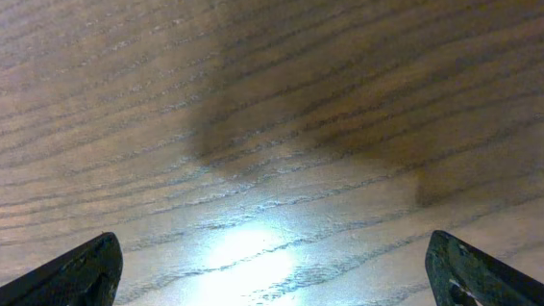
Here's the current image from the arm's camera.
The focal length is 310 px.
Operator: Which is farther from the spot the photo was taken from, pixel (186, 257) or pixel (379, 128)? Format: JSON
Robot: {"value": "pixel (186, 257)"}
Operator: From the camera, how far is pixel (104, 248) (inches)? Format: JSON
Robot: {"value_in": 3.4}
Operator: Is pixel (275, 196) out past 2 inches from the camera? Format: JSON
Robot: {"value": true}
